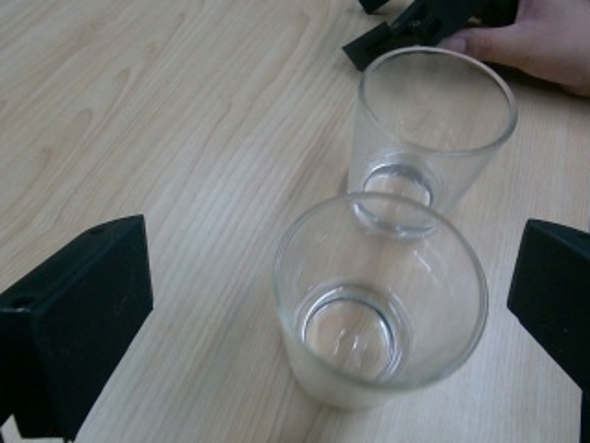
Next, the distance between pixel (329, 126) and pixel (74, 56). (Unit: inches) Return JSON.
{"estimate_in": 8.7}
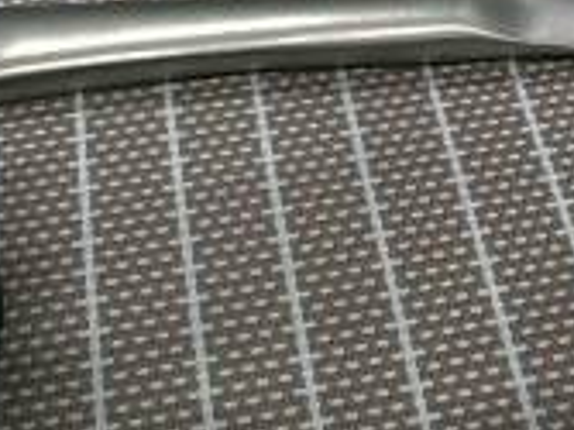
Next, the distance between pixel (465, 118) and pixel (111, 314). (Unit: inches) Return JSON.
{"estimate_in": 2.2}
